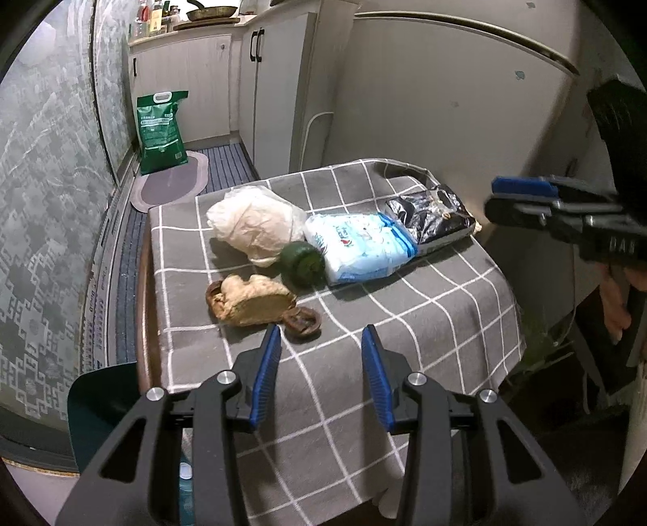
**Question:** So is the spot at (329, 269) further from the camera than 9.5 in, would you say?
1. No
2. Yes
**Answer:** 1. No

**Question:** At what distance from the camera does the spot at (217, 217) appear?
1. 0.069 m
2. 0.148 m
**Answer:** 2. 0.148 m

